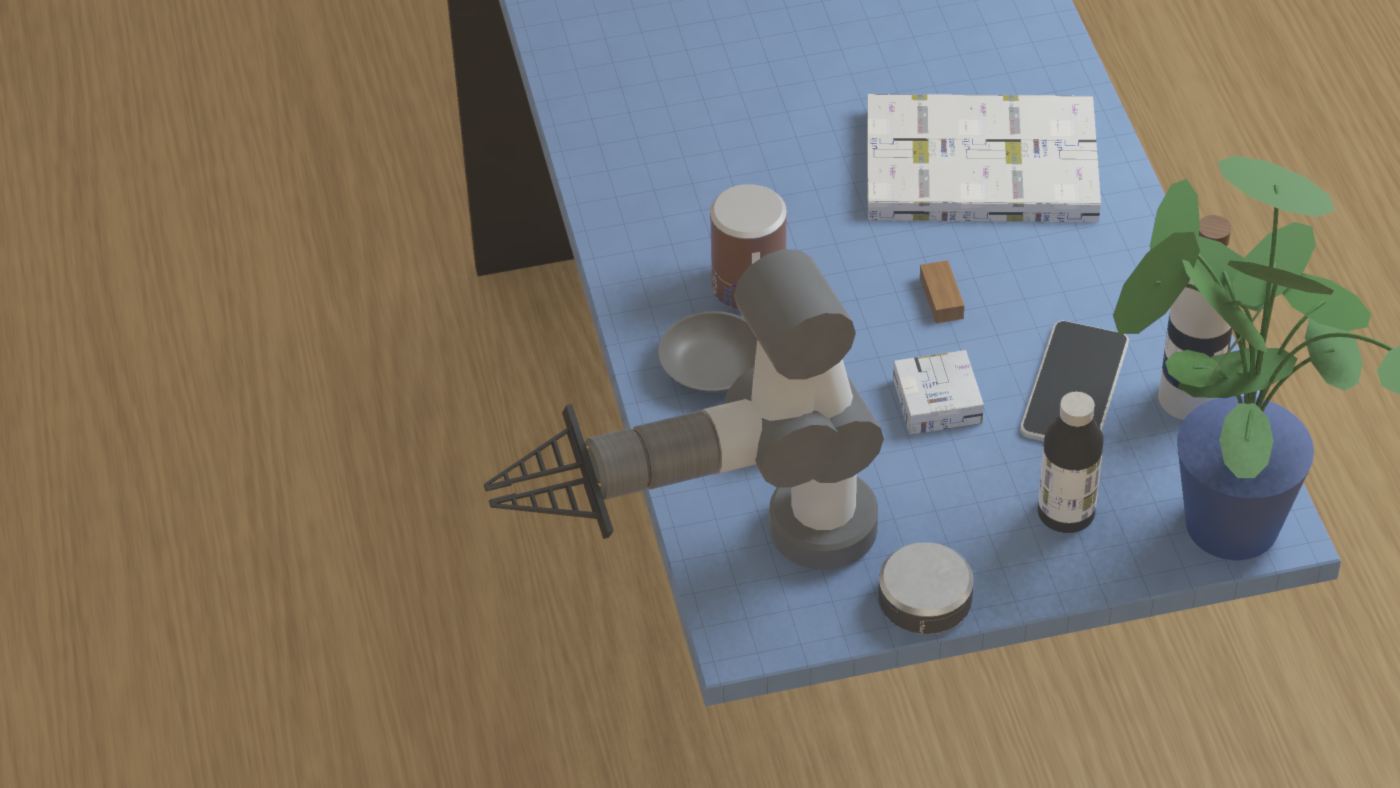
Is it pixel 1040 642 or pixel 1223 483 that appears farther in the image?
pixel 1040 642

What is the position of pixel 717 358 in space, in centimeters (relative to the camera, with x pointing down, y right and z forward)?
(-3.4, 1.7, 304.4)

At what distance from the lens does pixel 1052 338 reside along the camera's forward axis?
304.8 cm

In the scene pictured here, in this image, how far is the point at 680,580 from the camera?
9.402ft

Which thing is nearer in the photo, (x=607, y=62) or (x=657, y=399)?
(x=657, y=399)

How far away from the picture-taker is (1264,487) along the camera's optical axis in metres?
2.783

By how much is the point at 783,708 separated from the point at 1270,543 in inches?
43.10

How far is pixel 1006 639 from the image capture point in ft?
9.305

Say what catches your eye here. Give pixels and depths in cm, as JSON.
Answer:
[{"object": "bowl", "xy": [708, 350], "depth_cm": 305.2}, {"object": "block", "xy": [942, 291], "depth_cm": 307.7}]

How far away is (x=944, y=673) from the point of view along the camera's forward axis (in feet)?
12.718

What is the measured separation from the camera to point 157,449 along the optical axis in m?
4.149

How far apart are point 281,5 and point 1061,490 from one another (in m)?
2.227

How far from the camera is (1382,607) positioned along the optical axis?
393.2cm

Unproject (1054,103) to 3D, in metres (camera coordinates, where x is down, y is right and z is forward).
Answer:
(-0.301, 0.367, 3.246)

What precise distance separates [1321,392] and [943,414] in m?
1.351

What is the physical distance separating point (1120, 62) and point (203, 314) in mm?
1392

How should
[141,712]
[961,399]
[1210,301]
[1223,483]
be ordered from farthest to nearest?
1. [141,712]
2. [961,399]
3. [1223,483]
4. [1210,301]

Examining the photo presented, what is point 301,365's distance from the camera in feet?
13.929
